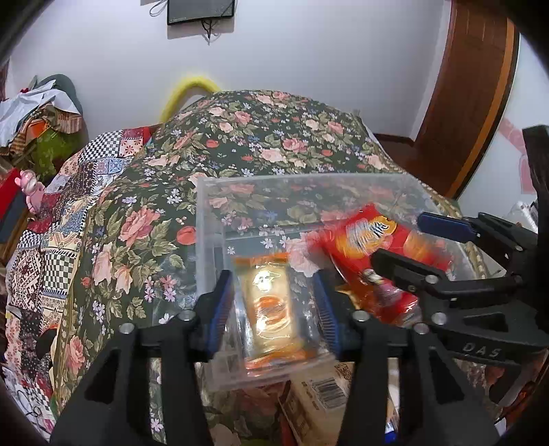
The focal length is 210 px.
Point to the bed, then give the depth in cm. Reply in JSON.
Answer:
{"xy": [275, 137], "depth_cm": 47.5}

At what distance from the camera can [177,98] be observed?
112.8 centimetres

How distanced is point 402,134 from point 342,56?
45.70 inches

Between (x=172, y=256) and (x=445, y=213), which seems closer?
(x=172, y=256)

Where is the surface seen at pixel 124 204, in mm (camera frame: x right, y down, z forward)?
(-215, -25, 245)

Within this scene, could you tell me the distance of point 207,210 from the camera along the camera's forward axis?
0.532 feet

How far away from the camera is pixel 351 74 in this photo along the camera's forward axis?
1.26 m

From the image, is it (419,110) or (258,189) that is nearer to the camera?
(258,189)

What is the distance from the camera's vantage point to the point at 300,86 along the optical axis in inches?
51.26

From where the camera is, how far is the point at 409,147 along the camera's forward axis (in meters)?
1.88

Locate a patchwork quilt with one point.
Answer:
(58,220)

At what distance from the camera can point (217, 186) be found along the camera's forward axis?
0.17 metres

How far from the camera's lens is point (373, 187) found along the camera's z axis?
0.22 m

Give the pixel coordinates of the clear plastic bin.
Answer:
(206,220)

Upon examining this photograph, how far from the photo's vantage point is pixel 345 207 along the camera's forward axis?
235mm

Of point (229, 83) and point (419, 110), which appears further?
point (419, 110)

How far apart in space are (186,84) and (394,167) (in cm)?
131.3

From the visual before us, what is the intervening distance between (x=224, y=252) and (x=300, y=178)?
10.9 centimetres

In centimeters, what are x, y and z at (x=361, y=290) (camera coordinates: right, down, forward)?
(6.5, 5.2, 14.3)

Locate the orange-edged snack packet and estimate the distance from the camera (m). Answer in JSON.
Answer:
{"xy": [268, 302], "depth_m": 0.164}

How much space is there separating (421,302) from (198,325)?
0.10m
